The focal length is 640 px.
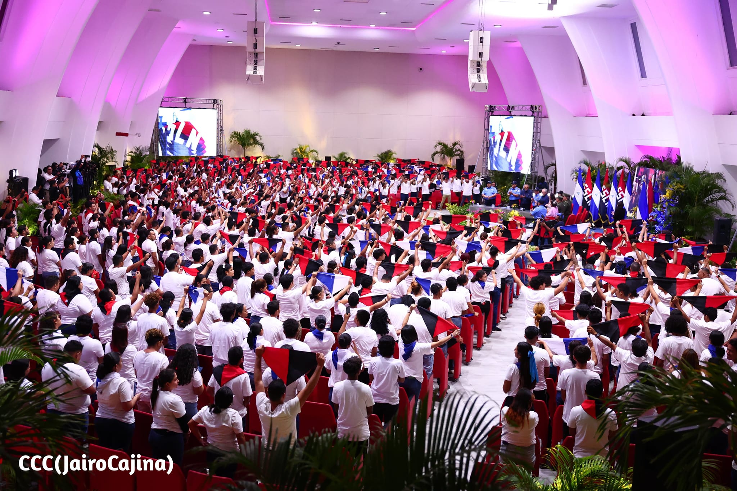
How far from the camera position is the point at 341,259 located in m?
11.4

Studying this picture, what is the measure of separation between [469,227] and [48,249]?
8.00 m

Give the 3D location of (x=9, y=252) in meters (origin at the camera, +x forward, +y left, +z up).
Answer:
(10.50, 5.93, -0.12)

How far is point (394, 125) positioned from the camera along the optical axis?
3550cm

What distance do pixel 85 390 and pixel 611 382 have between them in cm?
675

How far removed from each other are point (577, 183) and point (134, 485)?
17.4m

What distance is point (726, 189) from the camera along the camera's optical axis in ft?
52.2

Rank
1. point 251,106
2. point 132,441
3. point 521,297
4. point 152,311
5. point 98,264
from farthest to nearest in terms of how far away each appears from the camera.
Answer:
1. point 251,106
2. point 521,297
3. point 98,264
4. point 152,311
5. point 132,441

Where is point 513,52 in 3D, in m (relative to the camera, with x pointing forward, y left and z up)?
(29.56, -6.76, 8.99)

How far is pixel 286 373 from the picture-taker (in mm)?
5930

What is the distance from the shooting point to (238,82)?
34.3 metres

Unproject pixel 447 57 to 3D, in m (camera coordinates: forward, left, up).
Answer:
(34.88, -4.36, 10.34)

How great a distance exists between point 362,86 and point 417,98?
314 centimetres

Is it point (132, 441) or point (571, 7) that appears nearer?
point (132, 441)

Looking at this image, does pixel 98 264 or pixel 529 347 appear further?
pixel 98 264

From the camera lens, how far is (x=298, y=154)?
3450 cm

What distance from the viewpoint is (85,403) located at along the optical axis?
5.92m

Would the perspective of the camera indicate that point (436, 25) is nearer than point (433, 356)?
No

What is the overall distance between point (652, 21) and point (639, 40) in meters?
5.51

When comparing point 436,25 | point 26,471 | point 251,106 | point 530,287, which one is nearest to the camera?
point 26,471

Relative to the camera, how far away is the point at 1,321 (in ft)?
12.0

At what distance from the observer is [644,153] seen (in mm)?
21406

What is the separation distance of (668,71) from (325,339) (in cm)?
1253
